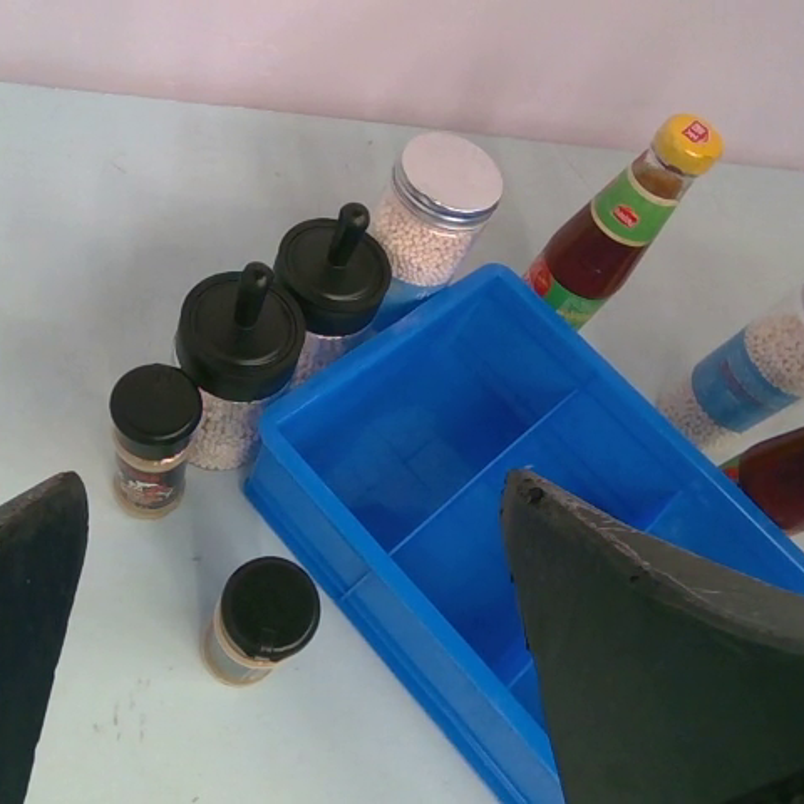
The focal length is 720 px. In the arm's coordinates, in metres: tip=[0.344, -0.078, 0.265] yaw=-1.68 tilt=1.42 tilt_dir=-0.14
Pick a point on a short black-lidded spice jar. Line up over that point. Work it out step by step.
Short black-lidded spice jar: at (263, 615)
Where the gripper would land: (190, 690)
Offset right in the image ≈ 0.020 m
Offset up in the image ≈ 0.013 m
Image right, in the arm's axes = (cos(yaw), sin(yaw)) = (cos(-1.68), sin(-1.68)) = (-0.109, -0.994)
Image up, in the arm's axes = (-sin(yaw), cos(yaw)) = (0.994, -0.109)
Move = offset right * image right + offset up * image up = 0.020 * (-0.109, -0.994) + 0.013 * (0.994, -0.109) = (0.011, -0.021) m
Goal = tip + move = (0.344, -0.078) + (0.011, -0.021) = (0.355, -0.099) m
Distance to move = sqrt(0.011^2 + (-0.021)^2) = 0.024 m
Lined up before the move (within 0.02 m)? 0.024 >= 0.02, so no
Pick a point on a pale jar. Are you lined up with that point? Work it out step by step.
Pale jar: at (441, 201)
Where the gripper would land: (190, 690)
Offset right in the image ≈ 0.098 m
Offset up in the image ≈ 0.209 m
Image right, in the arm's axes = (cos(yaw), sin(yaw)) = (cos(-1.68), sin(-1.68)) = (-0.109, -0.994)
Image up, in the arm's axes = (-sin(yaw), cos(yaw)) = (0.994, -0.109)
Move = offset right * image right + offset up * image up = 0.098 * (-0.109, -0.994) + 0.209 * (0.994, -0.109) = (0.197, -0.120) m
Goal = tip + move = (0.344, -0.078) + (0.197, -0.120) = (0.541, -0.198) m
Distance to move = sqrt(0.197^2 + (-0.120)^2) = 0.231 m
Lined up (within 0.02 m)? 0.231 >= 0.02, so no
